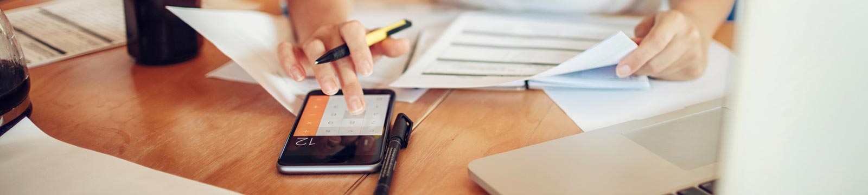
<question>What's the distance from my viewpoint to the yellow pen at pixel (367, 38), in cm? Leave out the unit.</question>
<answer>68.4</answer>
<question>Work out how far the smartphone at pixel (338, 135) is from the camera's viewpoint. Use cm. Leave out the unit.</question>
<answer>56.2</answer>
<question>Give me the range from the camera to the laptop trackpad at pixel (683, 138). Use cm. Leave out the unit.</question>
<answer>55.5</answer>
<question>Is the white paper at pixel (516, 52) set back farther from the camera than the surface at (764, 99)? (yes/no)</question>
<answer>Yes.</answer>
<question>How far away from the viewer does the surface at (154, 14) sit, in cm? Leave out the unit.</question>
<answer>69.9</answer>
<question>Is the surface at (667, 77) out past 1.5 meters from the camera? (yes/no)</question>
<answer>No.</answer>
